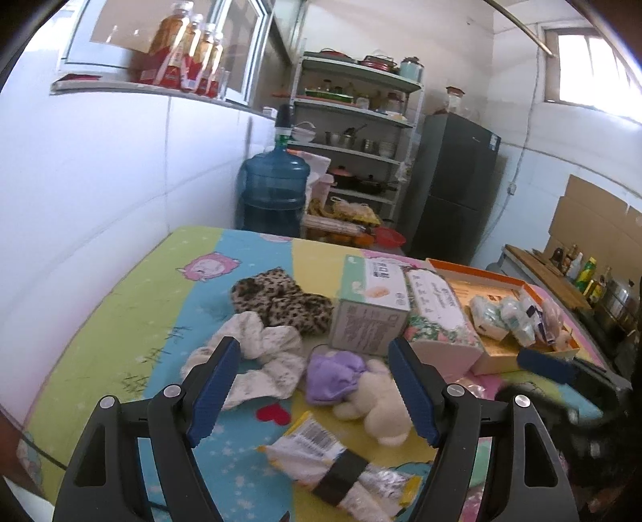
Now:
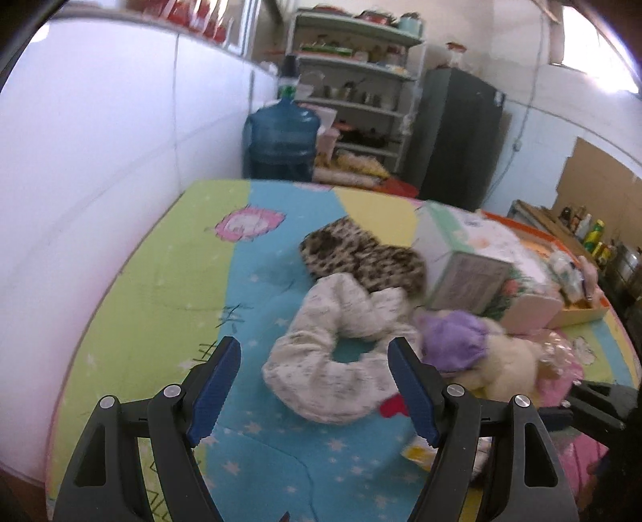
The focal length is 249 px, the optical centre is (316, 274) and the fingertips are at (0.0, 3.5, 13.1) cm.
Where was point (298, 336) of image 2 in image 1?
[207, 350]
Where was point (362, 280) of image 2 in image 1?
[271, 319]
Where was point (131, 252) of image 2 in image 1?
[119, 280]
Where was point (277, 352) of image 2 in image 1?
[190, 359]
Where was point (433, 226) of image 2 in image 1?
[341, 277]
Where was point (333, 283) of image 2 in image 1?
[243, 318]
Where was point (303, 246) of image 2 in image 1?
[234, 289]
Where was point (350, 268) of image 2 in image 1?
[264, 309]
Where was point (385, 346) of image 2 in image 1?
[267, 368]
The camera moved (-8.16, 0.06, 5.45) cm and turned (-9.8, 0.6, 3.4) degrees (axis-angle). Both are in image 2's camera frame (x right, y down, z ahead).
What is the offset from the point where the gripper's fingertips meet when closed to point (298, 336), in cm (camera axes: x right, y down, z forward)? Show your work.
In image 1: (207, 350)
Lens distortion: too large to triangulate
Estimated depth ≈ 14.1 cm
Right of the camera = (x - centre x) × depth / focal length = (298 - 316) × 14.1 / 249 = -1.0 cm
Down from the camera = (y - centre y) × depth / focal length = (336 - 274) × 14.1 / 249 = 3.5 cm
From the fingertips = (right, down, depth) - fingertips = (-1.0, 3.5, 14.1) - (0.0, 3.5, 13.1) = (-1.0, 0.0, 1.0) cm
Between the fingers? maybe
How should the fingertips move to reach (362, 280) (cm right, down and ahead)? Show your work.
In image 1: (271, 319)
Lens distortion: small
Without the rotation = (271, 319) rotated by (9.8, -0.6, -3.4) degrees = (271, 279)
Parallax in x = 271 - 362 = -91 px
Pixels from centre = 271 - 316 = -45 px
Depth = (focal length × move right - pixels from centre × move ahead) / parallax = (249 × (-8.16) - (-45) × 5.45) / (-91) = (-2031.84 - (-245.25)) / (-91) = -1786.59 / (-91) = 19.6 cm
Right of the camera = (x - centre x) × depth / focal length = (362 - 316) × 19.6 / 249 = 3.6 cm
Down from the camera = (y - centre y) × depth / focal length = (280 - 274) × 19.6 / 249 = 0.5 cm
From the fingertips = (right, down, depth) - fingertips = (3.6, 0.5, 19.6) - (0.0, 3.5, 13.1) = (3.6, -3.0, 6.5) cm
Between the fingers? no
